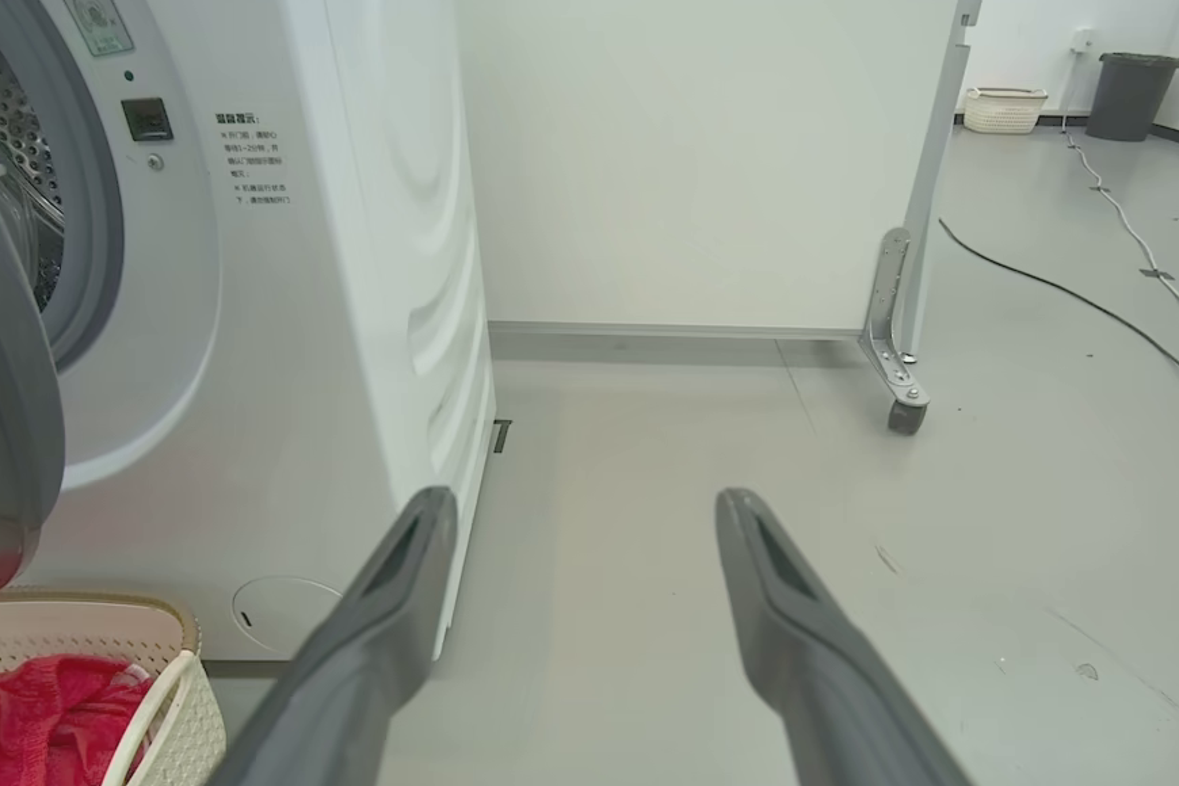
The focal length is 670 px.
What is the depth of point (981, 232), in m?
1.563
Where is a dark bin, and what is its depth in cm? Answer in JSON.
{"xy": [1128, 94], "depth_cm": 232.9}
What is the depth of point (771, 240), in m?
0.900
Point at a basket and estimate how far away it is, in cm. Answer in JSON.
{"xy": [155, 758], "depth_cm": 39.1}
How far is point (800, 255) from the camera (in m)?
0.909
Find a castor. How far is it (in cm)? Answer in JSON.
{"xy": [899, 405], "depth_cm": 86.5}
